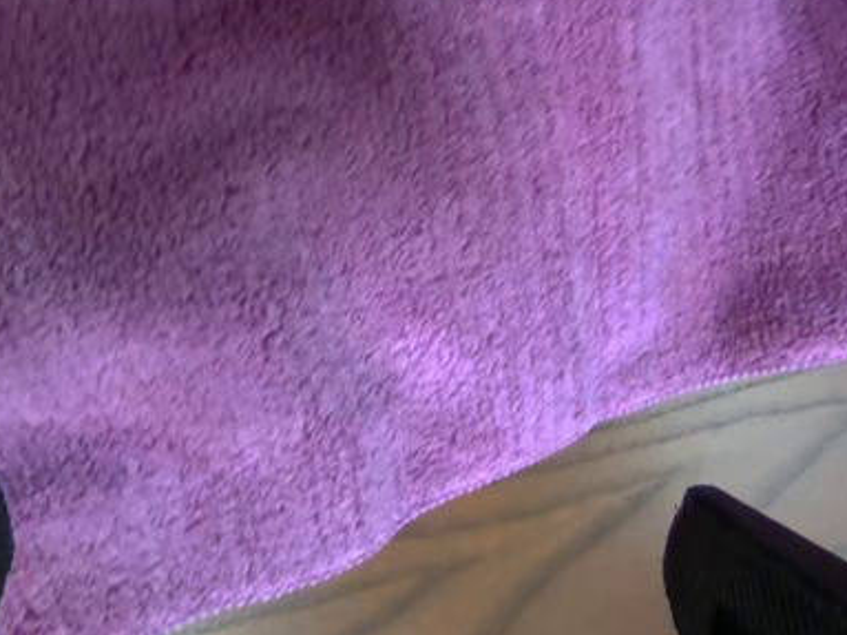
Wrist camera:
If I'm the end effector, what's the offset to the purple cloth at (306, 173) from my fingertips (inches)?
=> 0.2 in left / 0.9 in up / 3.0 in forward
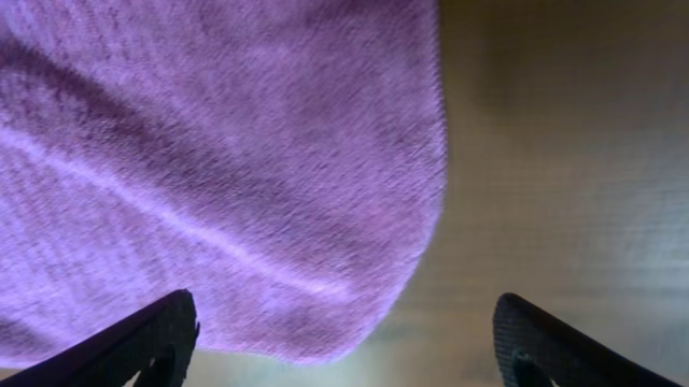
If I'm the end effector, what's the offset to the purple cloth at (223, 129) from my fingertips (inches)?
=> 1.8 in left / 1.4 in up / 2.5 in forward
